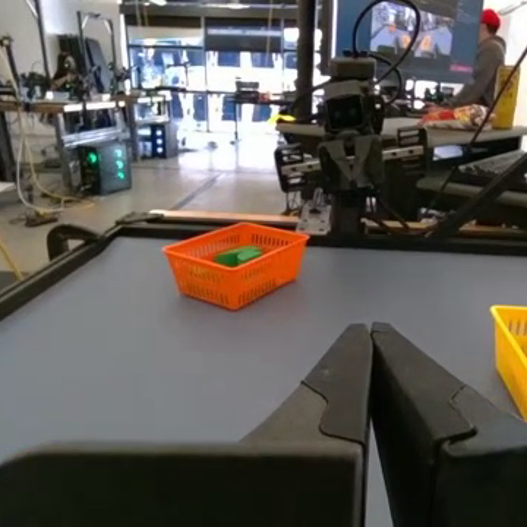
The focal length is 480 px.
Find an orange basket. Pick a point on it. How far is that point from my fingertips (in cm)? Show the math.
Where the fingertips would meet: pixel (367, 351), depth: about 11.0 cm
Orange basket: pixel (226, 286), depth: about 51.6 cm
Ahead = object depth - fingertip depth = 51.6 - 11.0 = 40.6 cm
Right of the fingertips: about -11.6 cm
Down from the fingertips: about 0.0 cm
Straight-line distance = sqrt(ahead^2 + right^2 + down^2) = sqrt(40.6^2 + (-11.6)^2 + 0.0^2) = 42.2 cm
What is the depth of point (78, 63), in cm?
398.8
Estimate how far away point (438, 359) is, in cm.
45.1
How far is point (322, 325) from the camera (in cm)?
50.7
